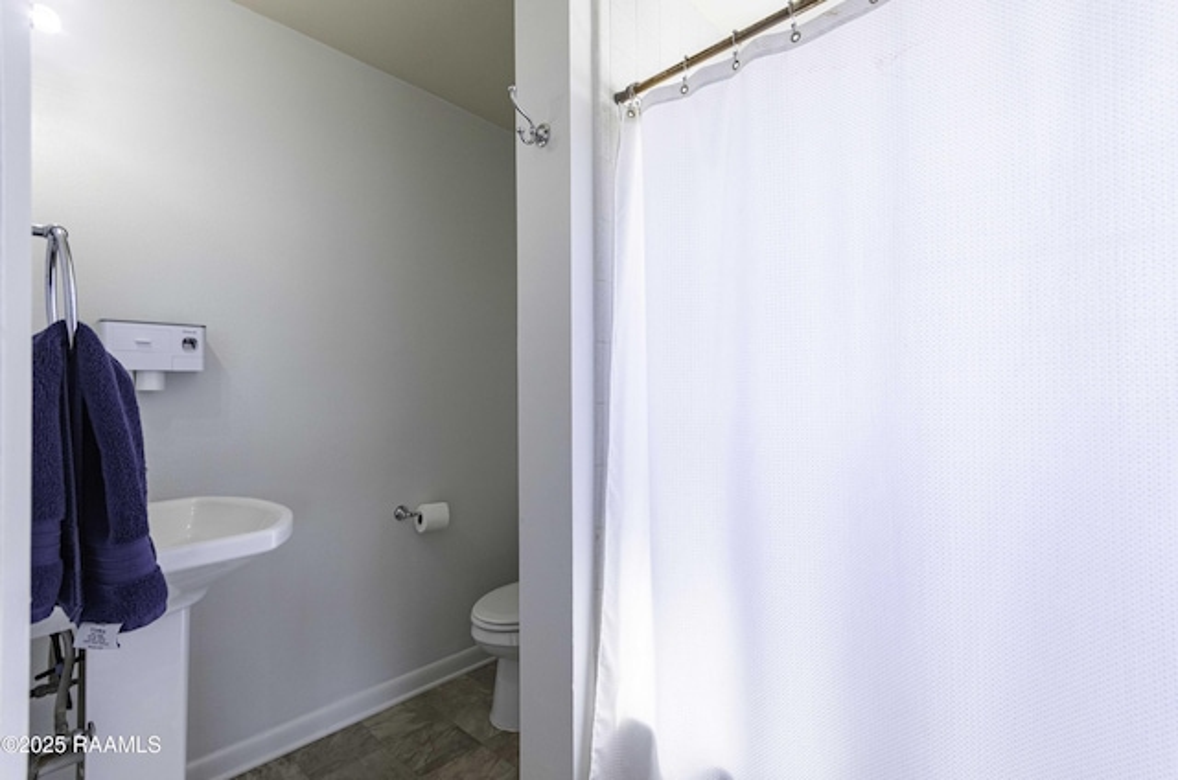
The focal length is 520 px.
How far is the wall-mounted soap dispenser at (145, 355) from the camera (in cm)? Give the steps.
Opposite edges: (99, 336), (205, 341)
True size ~ 31.4 cm
Size in pixels = sqrt((205 - 99)**2 + (341 - 336)**2) = 106 px
Depth = focal length * true size / size in pixels = 520 * 31.4 / 106 = 154.0 cm
